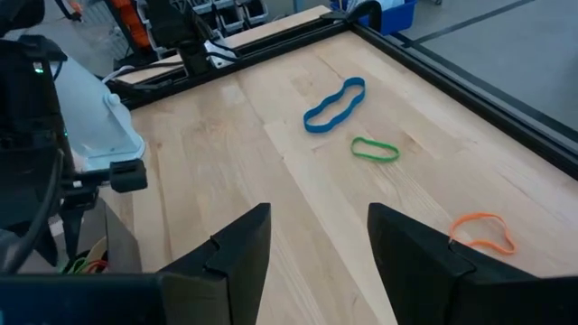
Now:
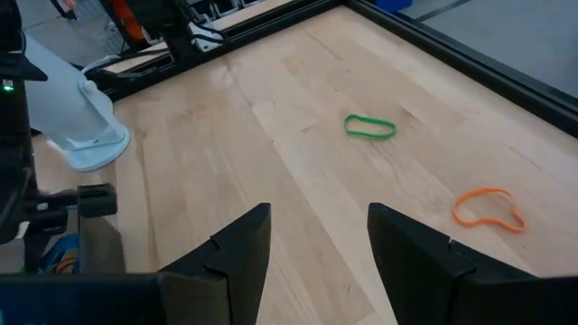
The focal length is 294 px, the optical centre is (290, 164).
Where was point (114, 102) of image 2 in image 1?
[131, 113]
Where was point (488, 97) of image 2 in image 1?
[484, 128]
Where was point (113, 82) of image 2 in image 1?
[128, 93]
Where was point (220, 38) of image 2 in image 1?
[233, 56]
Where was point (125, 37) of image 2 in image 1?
[130, 42]
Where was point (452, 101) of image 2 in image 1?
[451, 130]
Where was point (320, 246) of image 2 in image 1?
[328, 261]
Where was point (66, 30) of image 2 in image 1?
[69, 31]
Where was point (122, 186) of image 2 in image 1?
[138, 194]
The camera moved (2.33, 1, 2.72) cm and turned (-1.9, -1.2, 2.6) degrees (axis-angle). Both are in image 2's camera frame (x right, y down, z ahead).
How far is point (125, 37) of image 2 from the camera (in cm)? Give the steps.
Match in image 1: (130, 42)
Lens distortion: small
With the camera's turn undone = (130, 42) rotated by (1.9, 1.2, -2.6) degrees = (130, 39)
Disparity in x = 130 - 125 = 5 px, too small to triangulate
Depth: about 224.3 cm
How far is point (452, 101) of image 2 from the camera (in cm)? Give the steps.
Match in image 1: (451, 130)
Lens distortion: small
With the camera's turn undone = (451, 130) rotated by (1.9, 1.2, -2.6) degrees = (458, 112)
Disparity in y = 112 - 101 = 11 px
Pixels from centre = 112 - 164 = -52 px
Depth = (focal length * move down - pixels from centre * move ahead) / disparity = (294 * 1 - (-52) * 2.72) / 11 = (294 - (-141.44)) / 11 = 435.44 / 11 = 39.6 cm
